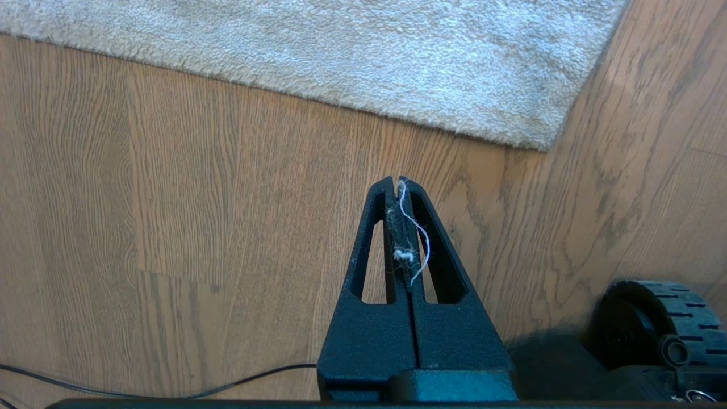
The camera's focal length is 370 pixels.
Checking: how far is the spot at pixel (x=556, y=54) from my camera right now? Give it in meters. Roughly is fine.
About 0.36 m.
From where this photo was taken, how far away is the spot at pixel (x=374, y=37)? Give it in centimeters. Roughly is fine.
About 38 cm.
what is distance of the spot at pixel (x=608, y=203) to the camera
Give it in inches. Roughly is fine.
About 18 in.
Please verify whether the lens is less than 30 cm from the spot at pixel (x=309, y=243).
Nope.
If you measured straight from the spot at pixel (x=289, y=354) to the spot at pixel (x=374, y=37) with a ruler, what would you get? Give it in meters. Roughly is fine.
About 0.47 m.
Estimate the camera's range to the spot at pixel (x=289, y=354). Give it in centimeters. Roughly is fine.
About 57 cm.
